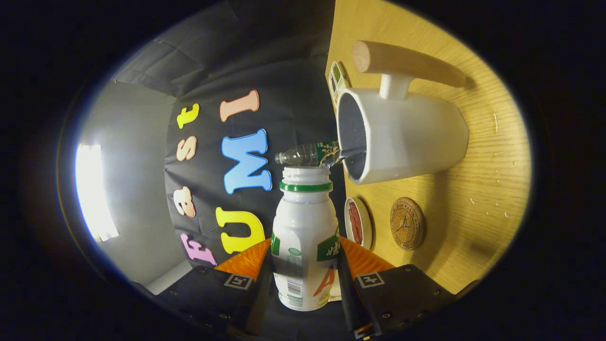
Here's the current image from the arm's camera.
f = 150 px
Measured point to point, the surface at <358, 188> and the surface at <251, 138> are 68.2 centimeters apart.
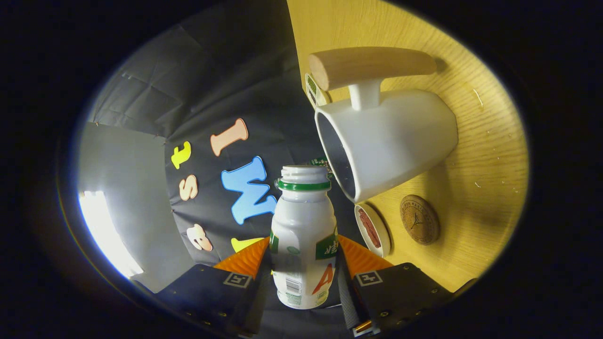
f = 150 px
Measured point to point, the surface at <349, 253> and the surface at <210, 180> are 101.3 centimeters apart.
